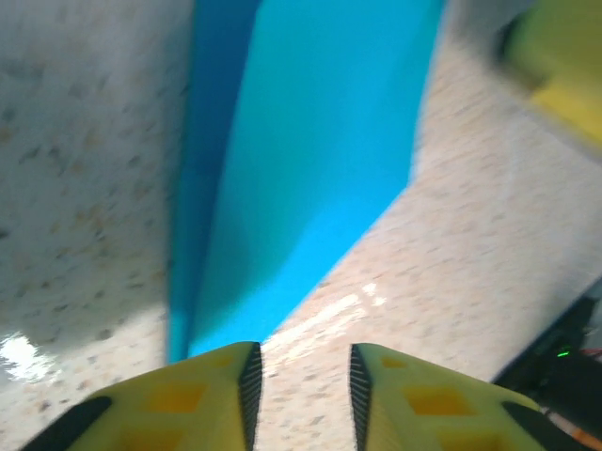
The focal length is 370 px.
**Depth to the spot at (417,311), please. (Unit: metres)**
About 0.191m.

**Depth to the spot at (387,80), please. (Unit: metres)**
About 0.130m.

**Depth to the spot at (358,139), please. (Unit: metres)**
About 0.131m.

**Depth to the spot at (401,37), please. (Unit: metres)**
About 0.128m.

